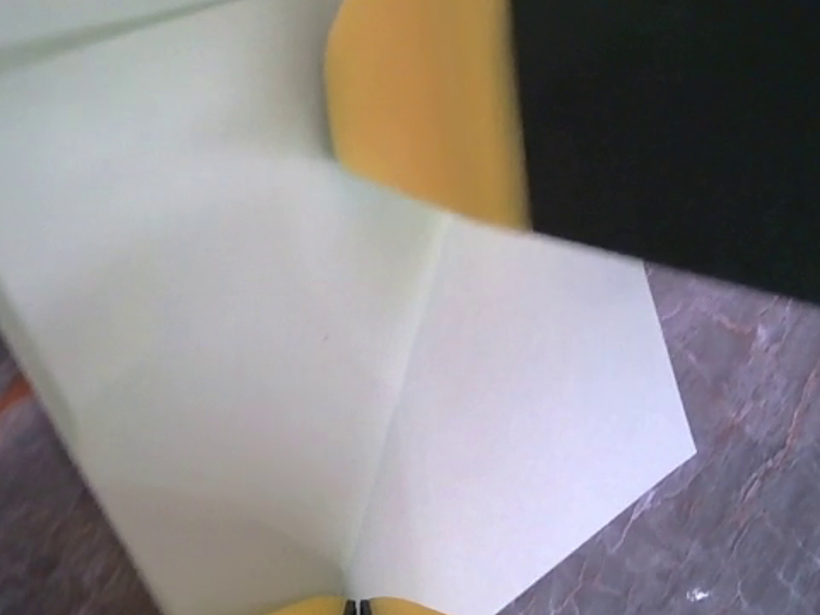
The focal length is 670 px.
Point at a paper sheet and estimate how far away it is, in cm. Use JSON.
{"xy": [212, 301], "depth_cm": 8.2}
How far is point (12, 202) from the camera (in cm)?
7.2
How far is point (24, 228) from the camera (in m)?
0.072
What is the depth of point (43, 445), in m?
0.075
